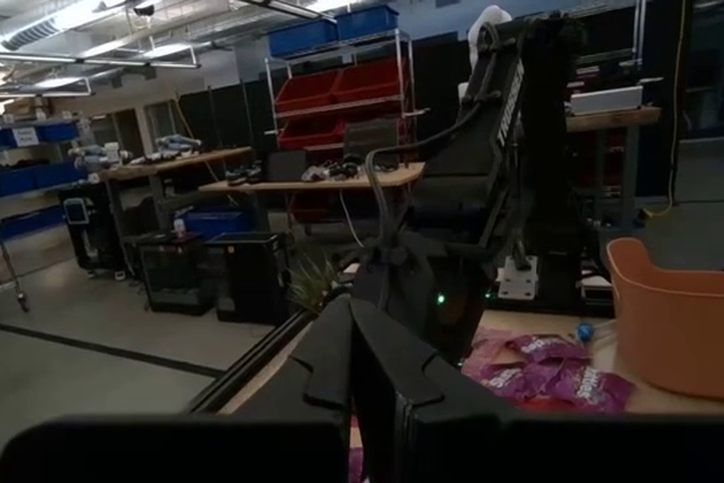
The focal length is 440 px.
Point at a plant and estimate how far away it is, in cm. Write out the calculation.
Position in the image: (317, 275)
Edge pixels: (299, 304), (320, 263)
Size in the image = sqrt((320 - 299)**2 + (304 - 263)**2) = 46 px
Actual size ~ 6.7 cm
Distance from the camera = focal length * actual size / size in the image = 440 * 6.7 / 46 = 64.1 cm
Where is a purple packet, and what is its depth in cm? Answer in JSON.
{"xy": [543, 348], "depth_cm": 52.8}
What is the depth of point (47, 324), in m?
3.190
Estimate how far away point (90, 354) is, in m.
2.614
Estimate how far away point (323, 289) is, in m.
0.585
